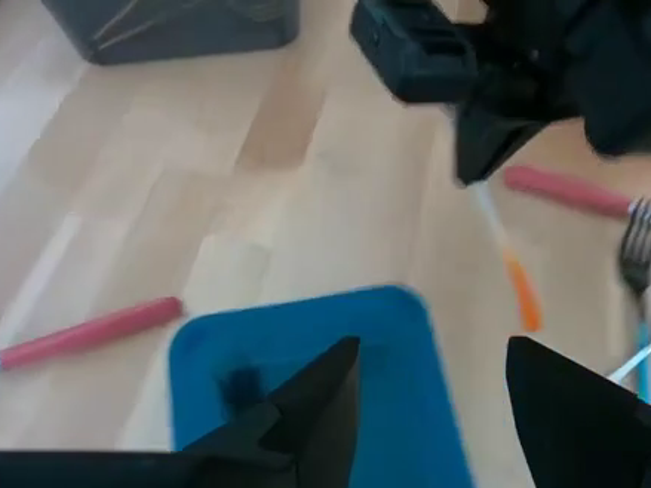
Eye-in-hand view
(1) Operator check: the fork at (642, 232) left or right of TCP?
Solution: right
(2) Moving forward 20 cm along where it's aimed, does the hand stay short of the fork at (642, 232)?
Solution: yes
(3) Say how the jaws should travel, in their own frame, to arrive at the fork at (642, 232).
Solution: right 18.2 cm, down 4.0 cm and forward 25.6 cm
